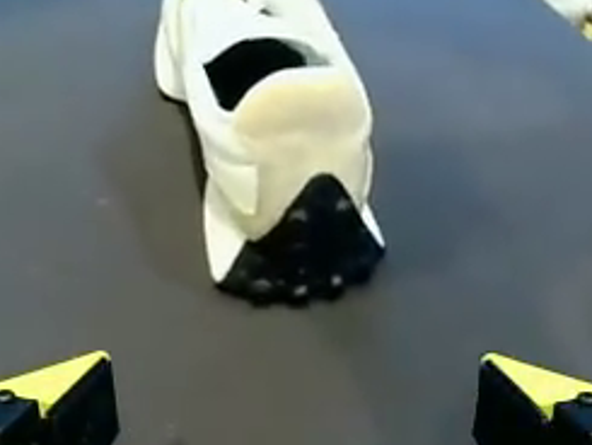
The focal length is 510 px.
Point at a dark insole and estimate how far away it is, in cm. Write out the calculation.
Position in the image: (247, 61)
Edge pixels: (213, 88), (290, 43)
Size in the image = sqrt((290 - 213)^2 + (88 - 43)^2) = 89 px
Actual size: about 4.3 cm
Depth = focal length * actual size / size in the image = 510 * 4.3 / 89 = 24.6 cm
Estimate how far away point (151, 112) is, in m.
0.36
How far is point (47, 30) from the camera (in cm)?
43.4
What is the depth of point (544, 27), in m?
0.49
